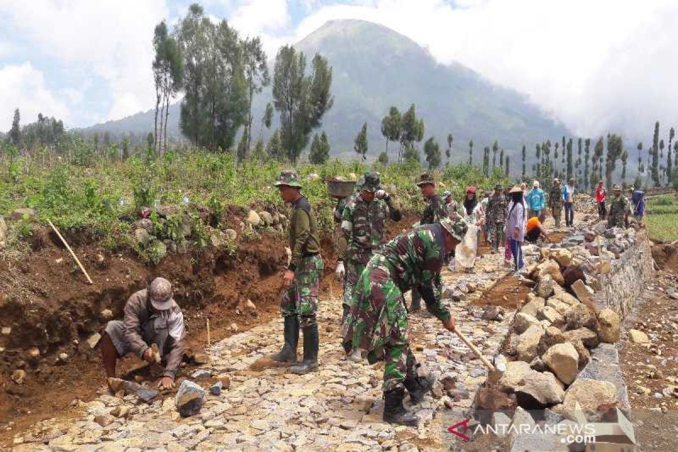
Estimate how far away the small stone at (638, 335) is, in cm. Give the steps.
Opposite edges: (628, 334), (649, 339)
True span ≈ 34.7 cm
Span in the image = sqrt((649 - 628)^2 + (339 - 334)^2) = 22 px
Focal length ≈ 490 px
Distance from the camera = focal length * true span / span in the image = 490 * 34.7 / 22 = 772.9 cm
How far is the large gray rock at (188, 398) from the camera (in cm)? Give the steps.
Opposite edges: (186, 379), (186, 417)
True span ≈ 33.6 cm
Span in the image = 417 - 379 = 38 px
Distance from the camera = focal length * true span / span in the image = 490 * 33.6 / 38 = 433.3 cm
